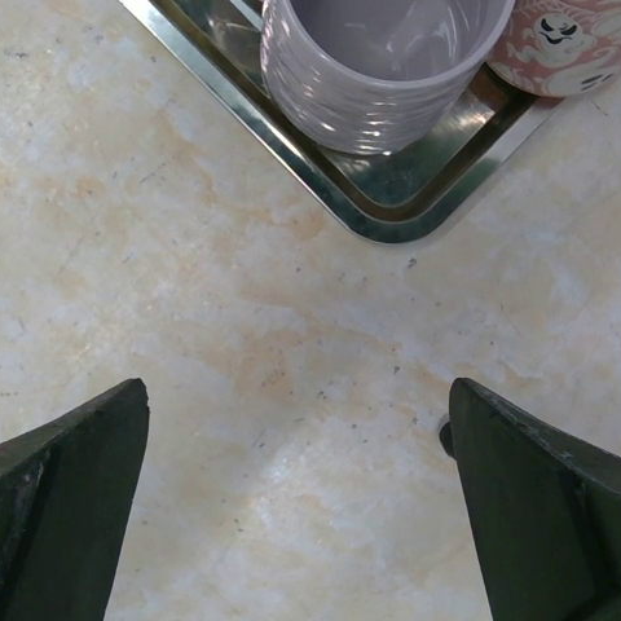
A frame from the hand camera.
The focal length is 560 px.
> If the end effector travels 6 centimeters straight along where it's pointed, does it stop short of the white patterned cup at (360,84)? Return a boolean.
True
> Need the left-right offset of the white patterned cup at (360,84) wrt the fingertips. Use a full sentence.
The left/right gap between the gripper fingers and the white patterned cup at (360,84) measures 21 millimeters to the right.
